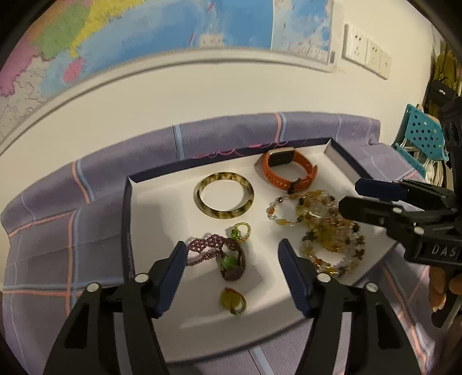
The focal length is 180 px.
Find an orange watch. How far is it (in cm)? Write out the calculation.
Position in the image: (279, 156)
Opposite edges: (266, 152), (309, 186)
Span in pixels = √((309 − 266)² + (186 − 152)²) = 55 px
Real span ≈ 6.8 cm
Distance = focal length × real span ÷ span in pixels = 180 × 6.8 ÷ 55 = 22.3 cm
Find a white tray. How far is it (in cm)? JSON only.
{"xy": [196, 328], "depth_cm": 11.1}
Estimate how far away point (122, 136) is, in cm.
21.3
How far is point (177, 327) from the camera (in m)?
0.110
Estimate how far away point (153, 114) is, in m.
0.212
